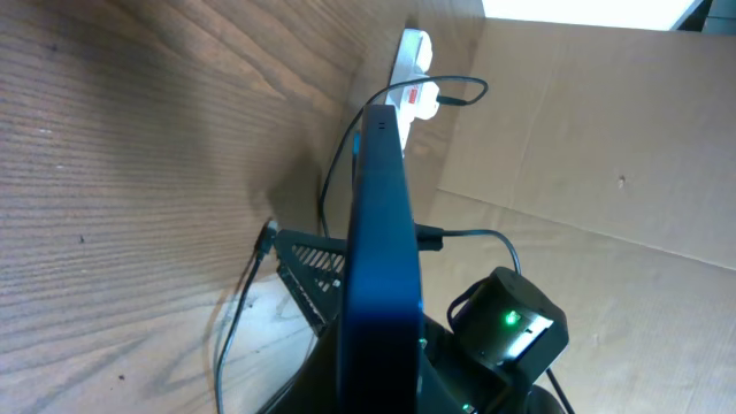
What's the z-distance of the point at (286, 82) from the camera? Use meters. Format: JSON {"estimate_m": 0.300}
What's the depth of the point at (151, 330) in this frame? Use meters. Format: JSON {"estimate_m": 0.250}
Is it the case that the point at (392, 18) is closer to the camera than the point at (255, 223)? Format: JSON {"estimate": false}
